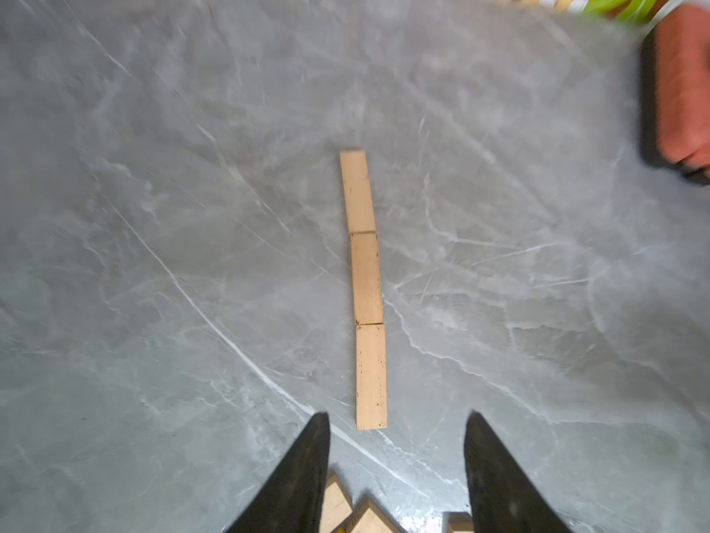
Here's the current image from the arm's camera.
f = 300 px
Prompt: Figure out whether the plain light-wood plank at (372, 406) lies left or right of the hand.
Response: Left, as far as I can tell.

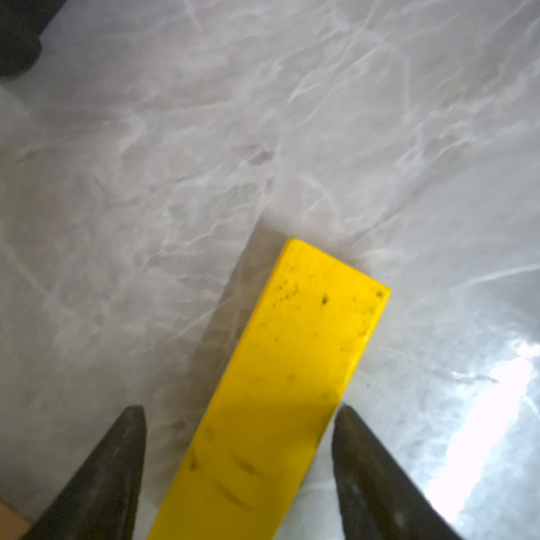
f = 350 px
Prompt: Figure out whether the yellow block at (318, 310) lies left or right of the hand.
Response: Right, as far as I can tell.

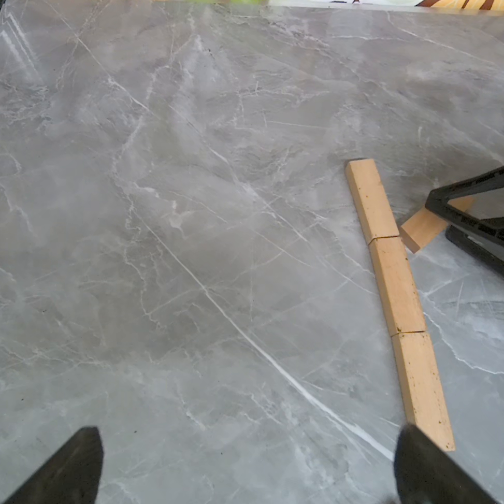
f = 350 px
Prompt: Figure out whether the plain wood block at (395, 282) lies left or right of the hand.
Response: Right, as far as I can tell.

